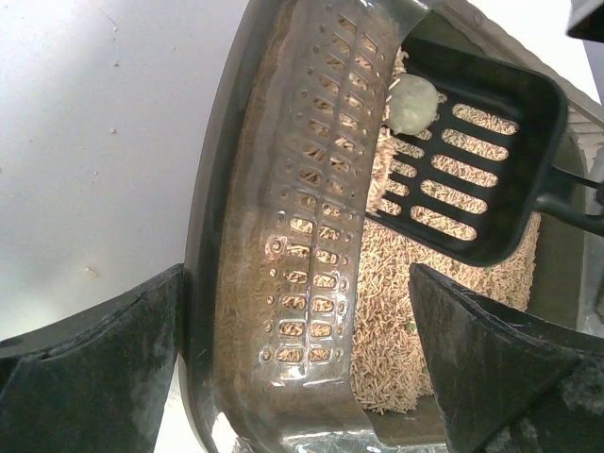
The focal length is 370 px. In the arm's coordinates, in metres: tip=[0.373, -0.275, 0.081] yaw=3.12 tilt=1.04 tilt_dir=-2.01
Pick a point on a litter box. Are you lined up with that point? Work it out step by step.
Litter box: at (259, 396)
Spot straight below the gripper: (299, 272)
Offset right in the image ≈ -0.021 m
Offset up in the image ≈ -0.043 m
Image right, in the arm's axes = (cos(yaw), sin(yaw)) = (cos(3.12), sin(3.12)) = (-1.000, 0.022)
Image up, in the arm's axes = (-sin(yaw), cos(yaw)) = (-0.022, -1.000)
Move = offset right × image right + offset up × image up = -0.021 × (-1.000, 0.022) + (-0.043) × (-0.022, -1.000) = (0.022, 0.043) m
New position = tip + move = (0.373, -0.275) + (0.022, 0.043) = (0.395, -0.232) m
Distance to move = √(0.022² + 0.043²) = 0.048 m
Lined up (within 0.02 m)? 0.048 ≥ 0.02, so no
